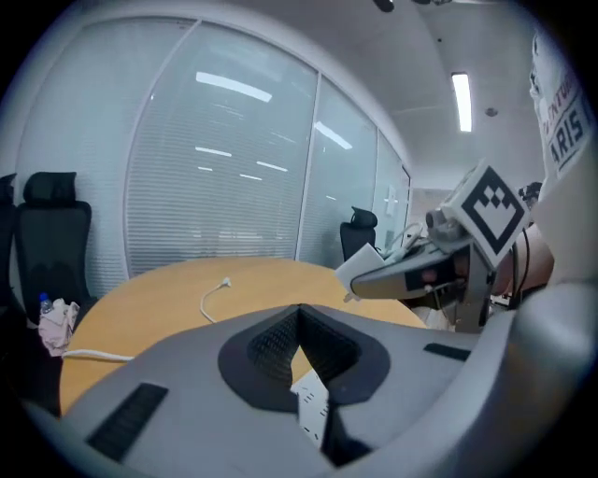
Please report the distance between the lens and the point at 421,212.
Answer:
266.5 cm
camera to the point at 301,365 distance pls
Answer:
19.6 cm
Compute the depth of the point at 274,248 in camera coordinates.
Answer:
93.6 cm
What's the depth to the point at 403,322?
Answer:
32.6 cm
